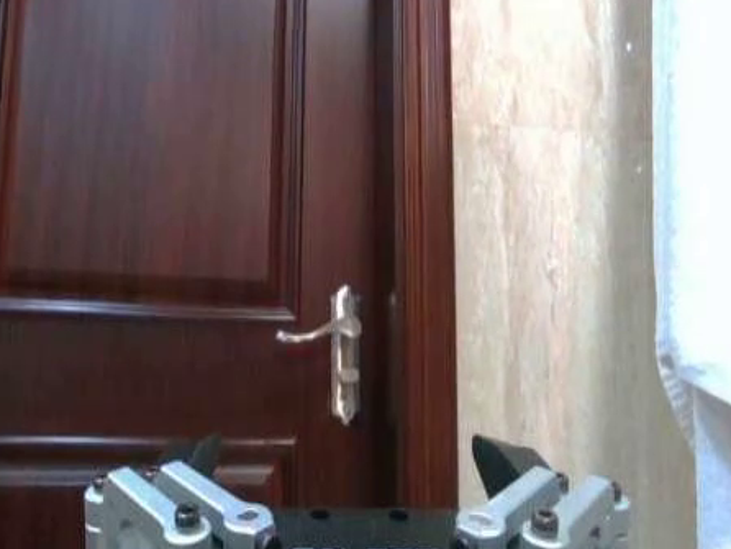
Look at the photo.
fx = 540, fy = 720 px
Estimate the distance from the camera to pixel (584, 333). 74.5 centimeters.
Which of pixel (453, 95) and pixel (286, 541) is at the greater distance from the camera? Pixel (453, 95).
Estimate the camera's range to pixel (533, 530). 13.1 centimeters.
